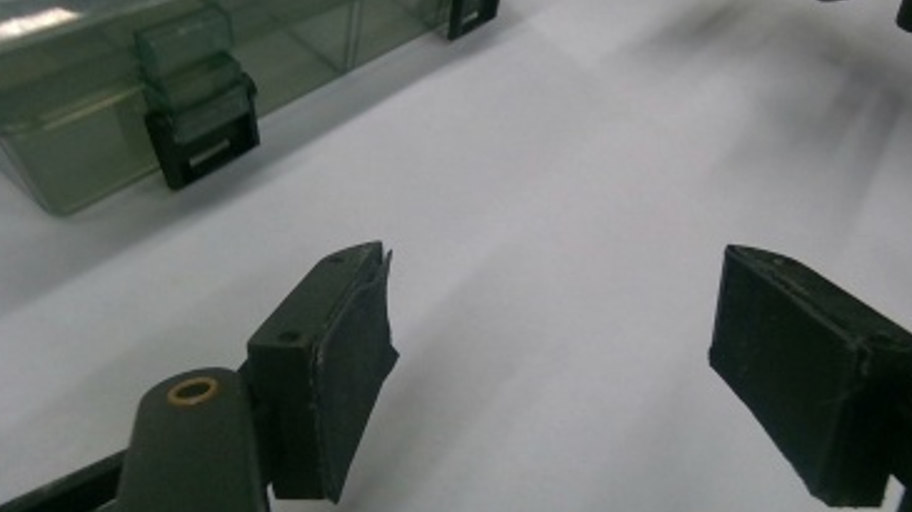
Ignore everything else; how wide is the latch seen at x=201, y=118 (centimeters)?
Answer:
About 2.4 cm.
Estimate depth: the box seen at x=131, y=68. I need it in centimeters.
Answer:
About 11.6 cm.
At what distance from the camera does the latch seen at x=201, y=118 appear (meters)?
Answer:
About 0.131 m.
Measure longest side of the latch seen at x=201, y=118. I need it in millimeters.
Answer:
About 40 mm.
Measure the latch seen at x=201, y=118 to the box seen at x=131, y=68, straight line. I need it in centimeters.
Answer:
About 1.8 cm.
